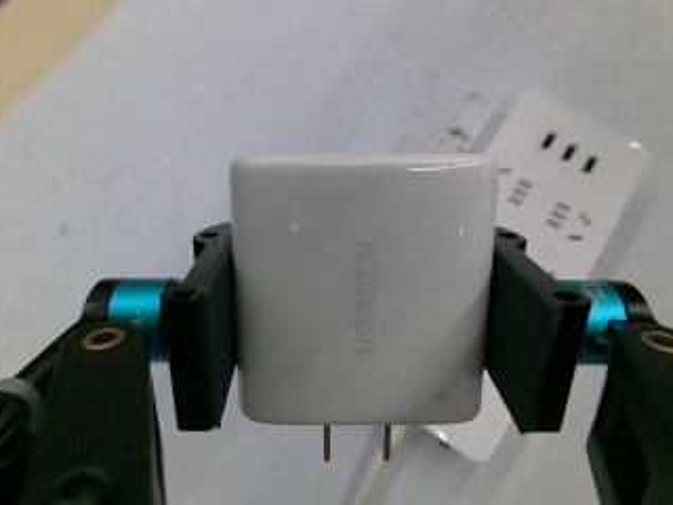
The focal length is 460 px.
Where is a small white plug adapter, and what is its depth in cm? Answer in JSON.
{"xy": [364, 228], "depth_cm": 8.6}
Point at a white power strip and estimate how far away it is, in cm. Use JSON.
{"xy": [570, 165], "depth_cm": 27.5}
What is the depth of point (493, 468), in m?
0.25
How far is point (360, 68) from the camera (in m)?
0.33
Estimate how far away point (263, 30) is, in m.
0.33
